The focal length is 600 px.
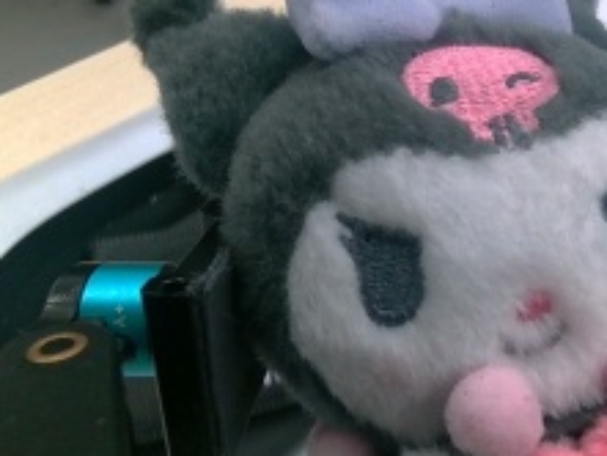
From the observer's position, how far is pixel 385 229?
68mm

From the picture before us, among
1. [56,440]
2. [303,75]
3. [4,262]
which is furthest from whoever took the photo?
[4,262]

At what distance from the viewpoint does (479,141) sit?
0.225 feet

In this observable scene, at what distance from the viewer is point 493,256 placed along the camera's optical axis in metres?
0.06

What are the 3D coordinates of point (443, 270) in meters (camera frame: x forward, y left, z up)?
(0.065, -0.016, -0.005)

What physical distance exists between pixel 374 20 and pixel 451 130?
2.1 centimetres

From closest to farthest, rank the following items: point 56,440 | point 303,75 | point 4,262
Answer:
point 56,440, point 303,75, point 4,262

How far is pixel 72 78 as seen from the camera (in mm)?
399

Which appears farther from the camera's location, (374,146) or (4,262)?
(4,262)

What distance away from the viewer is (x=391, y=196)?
6.7 centimetres

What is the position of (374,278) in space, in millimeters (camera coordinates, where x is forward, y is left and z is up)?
(68, -8, -6)

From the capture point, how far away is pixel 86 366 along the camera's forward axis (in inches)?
2.68

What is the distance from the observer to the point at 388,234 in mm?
68

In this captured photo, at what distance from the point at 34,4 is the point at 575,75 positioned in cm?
152.1

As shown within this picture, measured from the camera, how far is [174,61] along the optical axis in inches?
3.73

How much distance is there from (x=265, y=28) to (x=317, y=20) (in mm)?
12

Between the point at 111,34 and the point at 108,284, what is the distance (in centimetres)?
138.4

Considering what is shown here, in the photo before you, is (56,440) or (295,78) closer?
(56,440)

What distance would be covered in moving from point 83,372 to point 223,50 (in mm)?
49

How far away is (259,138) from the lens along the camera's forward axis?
80 millimetres

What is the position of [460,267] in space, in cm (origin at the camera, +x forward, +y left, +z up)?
(6.5, -1.7, -0.4)

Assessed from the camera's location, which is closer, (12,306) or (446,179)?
(446,179)

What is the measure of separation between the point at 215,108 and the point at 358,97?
25mm
